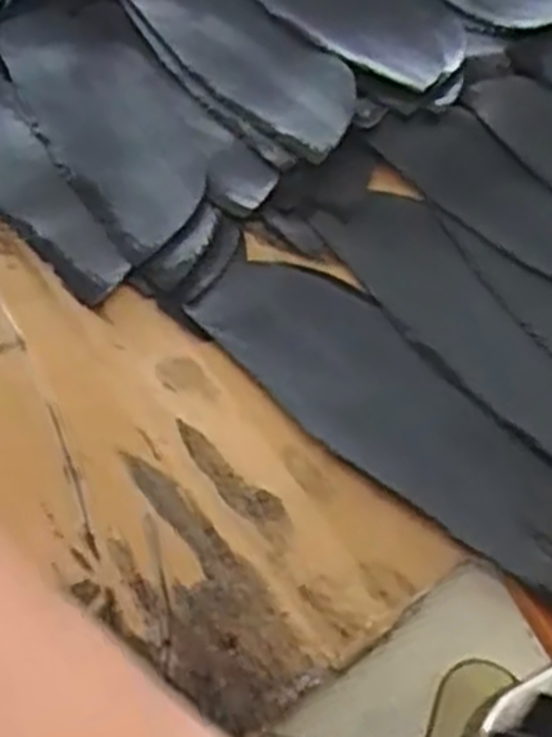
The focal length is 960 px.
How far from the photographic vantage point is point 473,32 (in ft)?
1.195

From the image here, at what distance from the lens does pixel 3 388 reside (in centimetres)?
26.8

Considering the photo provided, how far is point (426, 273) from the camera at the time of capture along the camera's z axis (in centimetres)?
29.4

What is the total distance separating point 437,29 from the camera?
0.363 m

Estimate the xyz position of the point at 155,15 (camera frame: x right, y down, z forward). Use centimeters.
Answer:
(-4.8, -13.9, 37.5)

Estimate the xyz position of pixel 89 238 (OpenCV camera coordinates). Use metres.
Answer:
(-0.058, -0.041, 0.300)

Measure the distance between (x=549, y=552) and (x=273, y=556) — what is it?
0.225 ft

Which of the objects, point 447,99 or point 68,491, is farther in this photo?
point 447,99

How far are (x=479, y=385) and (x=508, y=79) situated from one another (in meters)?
0.140

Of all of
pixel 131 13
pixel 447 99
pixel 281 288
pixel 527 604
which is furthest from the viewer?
pixel 131 13

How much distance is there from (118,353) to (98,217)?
52 mm

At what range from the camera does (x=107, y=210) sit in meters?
0.304

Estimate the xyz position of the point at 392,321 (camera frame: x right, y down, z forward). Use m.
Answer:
(0.035, -0.014, 0.283)

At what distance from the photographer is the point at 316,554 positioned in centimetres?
23.8

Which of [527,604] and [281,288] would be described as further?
[281,288]

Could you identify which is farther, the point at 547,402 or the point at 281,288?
the point at 281,288

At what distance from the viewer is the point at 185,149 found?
32.5 centimetres

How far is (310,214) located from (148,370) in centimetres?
7.9

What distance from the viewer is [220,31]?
0.366 metres

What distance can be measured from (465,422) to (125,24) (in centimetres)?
21.7

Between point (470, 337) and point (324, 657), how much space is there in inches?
4.14

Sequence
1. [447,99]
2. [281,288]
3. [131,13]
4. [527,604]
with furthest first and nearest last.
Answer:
[131,13] > [447,99] > [281,288] > [527,604]

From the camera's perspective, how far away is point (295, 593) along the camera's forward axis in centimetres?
23.1
